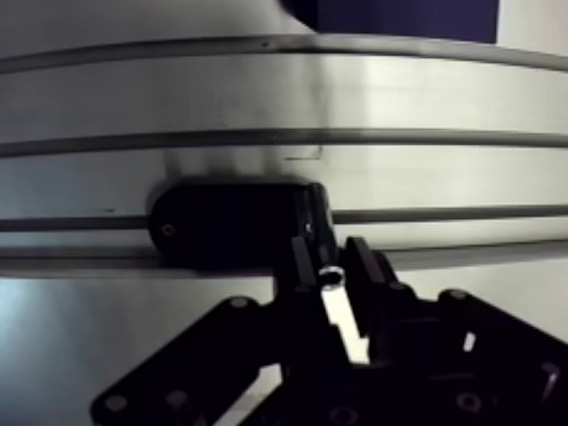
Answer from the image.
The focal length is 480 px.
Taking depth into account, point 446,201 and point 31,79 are 9.9 in apart.
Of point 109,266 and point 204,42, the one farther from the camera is point 109,266.
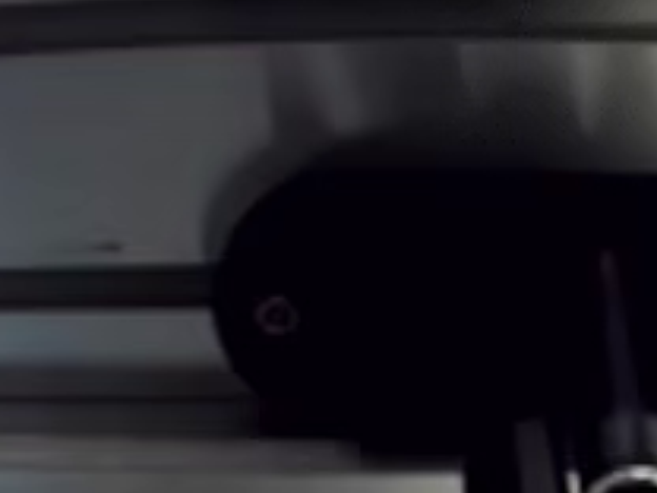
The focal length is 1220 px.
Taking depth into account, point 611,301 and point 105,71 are 3.6 in apart.
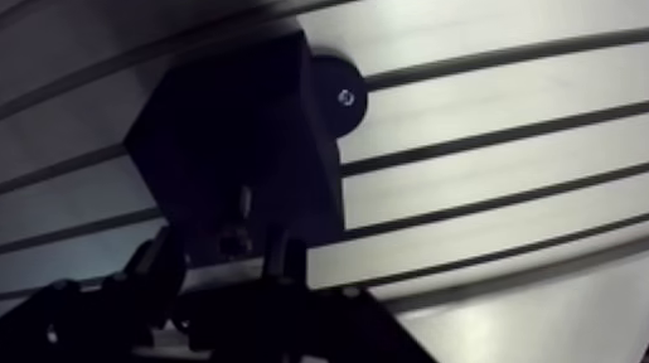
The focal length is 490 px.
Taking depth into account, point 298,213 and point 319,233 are 0.6 in apart.
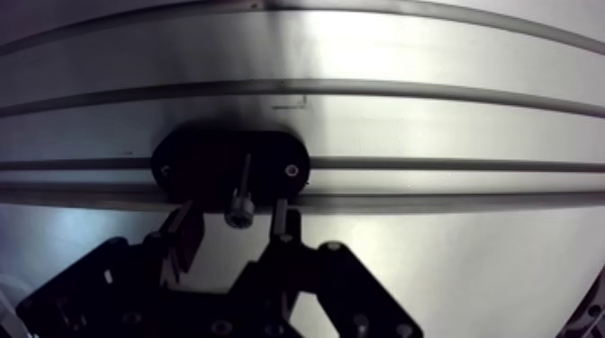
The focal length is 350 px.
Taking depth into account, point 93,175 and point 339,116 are 7.3 in apart.
